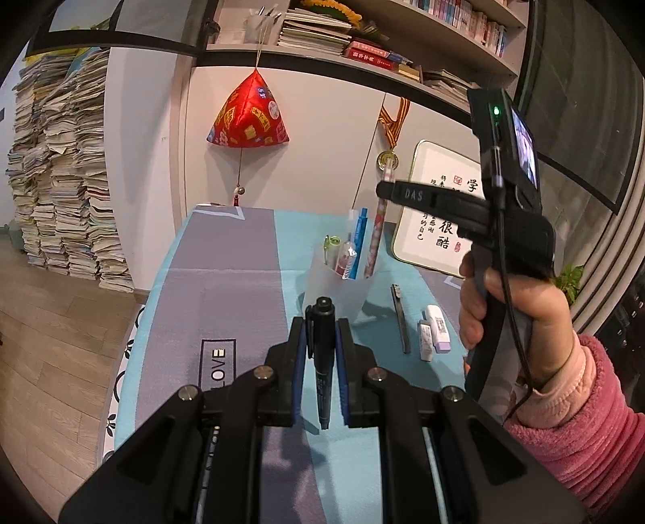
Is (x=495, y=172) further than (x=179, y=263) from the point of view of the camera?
No

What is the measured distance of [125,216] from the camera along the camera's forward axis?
569 mm

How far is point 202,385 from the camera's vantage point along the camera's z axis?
7.94 inches

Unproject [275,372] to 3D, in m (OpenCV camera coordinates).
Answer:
(-0.017, 0.038, 0.079)

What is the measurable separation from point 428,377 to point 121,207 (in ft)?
2.81

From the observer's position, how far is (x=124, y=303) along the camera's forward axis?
0.77 meters

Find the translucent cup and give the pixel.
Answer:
(341, 282)

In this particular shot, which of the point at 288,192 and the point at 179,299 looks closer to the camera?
the point at 179,299

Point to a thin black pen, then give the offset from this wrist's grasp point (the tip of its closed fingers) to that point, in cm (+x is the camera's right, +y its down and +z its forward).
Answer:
(324, 349), offset (0.1, 0.8, -1.4)

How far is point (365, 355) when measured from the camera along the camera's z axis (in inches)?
3.63

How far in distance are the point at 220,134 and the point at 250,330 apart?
0.46 m

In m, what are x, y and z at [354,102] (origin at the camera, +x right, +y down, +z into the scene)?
(0.080, -0.427, 0.551)

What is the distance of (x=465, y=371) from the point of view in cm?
27.8

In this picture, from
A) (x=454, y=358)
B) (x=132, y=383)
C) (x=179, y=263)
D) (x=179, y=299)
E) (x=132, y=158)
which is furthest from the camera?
(x=132, y=158)

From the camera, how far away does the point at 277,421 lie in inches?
2.57

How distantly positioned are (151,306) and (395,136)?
2.266 feet

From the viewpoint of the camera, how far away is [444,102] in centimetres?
58.0

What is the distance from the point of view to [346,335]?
10.5cm

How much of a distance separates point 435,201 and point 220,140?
0.55 meters
